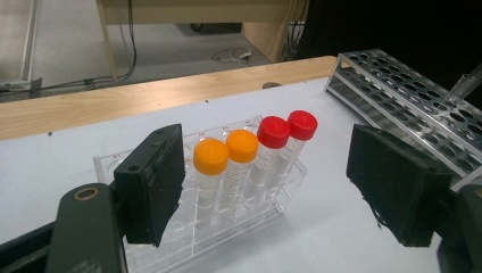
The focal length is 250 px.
1. Was the camera aimed too far left to have the metal rack seen at (380, 75) centred?
yes
2. If x were measured rightward from the left edge, which of the metal rack seen at (380, 75) and the image centre would have the higher x, the centre or the object?
the object
